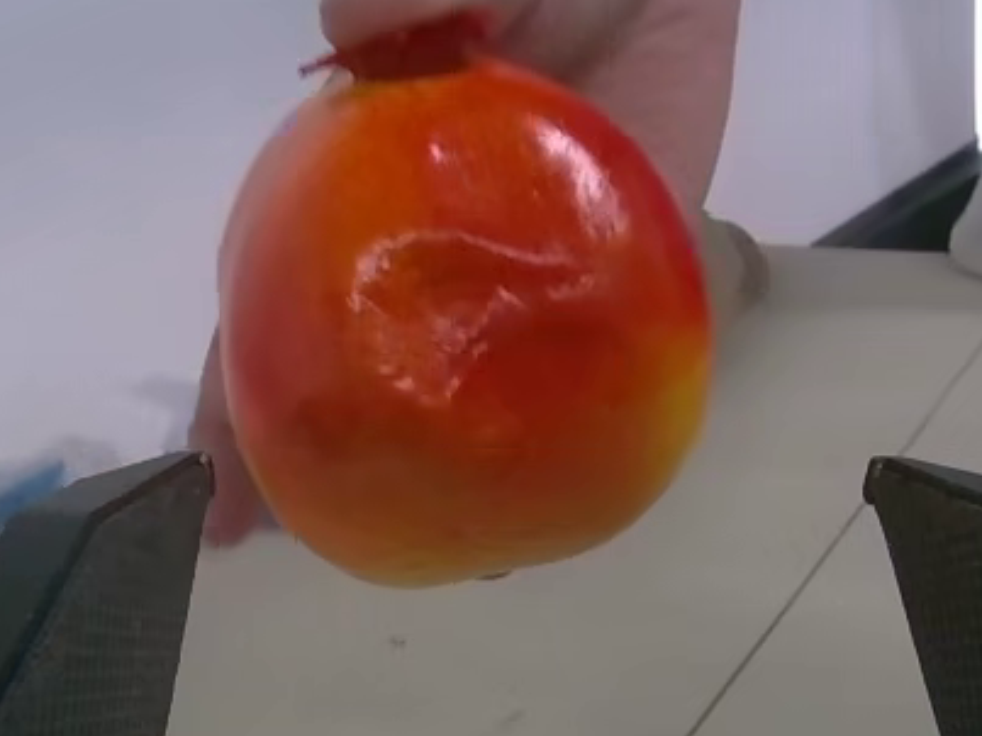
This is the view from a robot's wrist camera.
- From this photo, how wide is the fruit (m)?
- 0.054 m
- What's the distance from my viewpoint to the fruit (m)?
- 0.096 m
